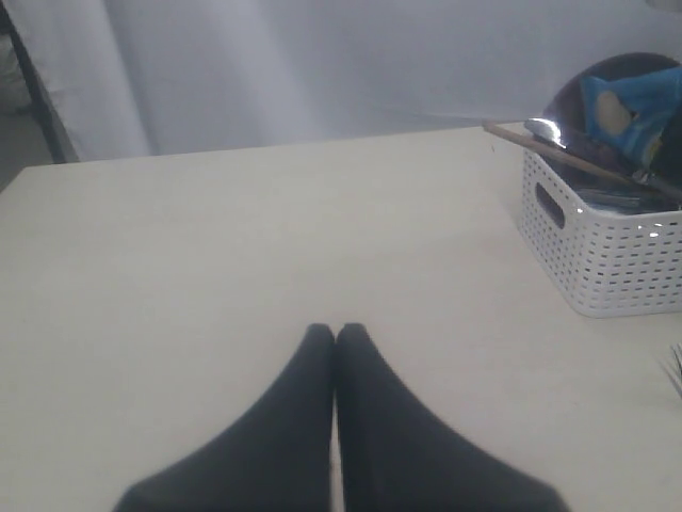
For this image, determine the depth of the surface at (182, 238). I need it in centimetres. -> 53.5
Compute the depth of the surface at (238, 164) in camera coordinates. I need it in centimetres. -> 66.9
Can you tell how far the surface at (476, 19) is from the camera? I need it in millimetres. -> 730
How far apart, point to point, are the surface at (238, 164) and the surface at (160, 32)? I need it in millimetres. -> 200
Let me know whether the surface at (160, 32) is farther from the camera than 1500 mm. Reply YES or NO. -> NO
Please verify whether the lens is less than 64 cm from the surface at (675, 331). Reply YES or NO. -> YES
